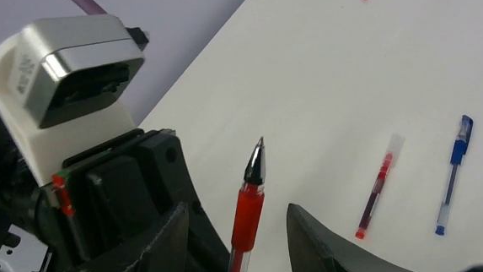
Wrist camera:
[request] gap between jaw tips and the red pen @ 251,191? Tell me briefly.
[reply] About 3 centimeters from the red pen @ 251,191.
